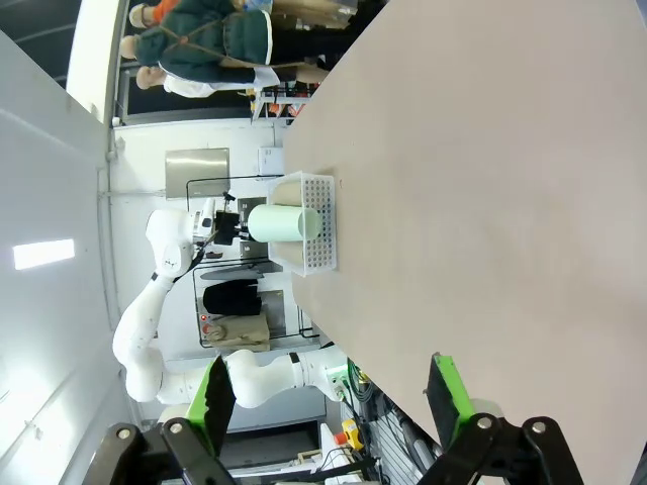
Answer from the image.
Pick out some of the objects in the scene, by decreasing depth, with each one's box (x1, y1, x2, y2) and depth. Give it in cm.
metal clothes rack: [186, 175, 319, 349]; 445.6 cm
mannequin: [136, 67, 280, 98]; 210.3 cm
mannequin: [120, 0, 358, 84]; 167.0 cm
white plastic basket: [268, 172, 337, 277]; 75.0 cm
light green cylinder: [248, 204, 322, 243]; 74.8 cm

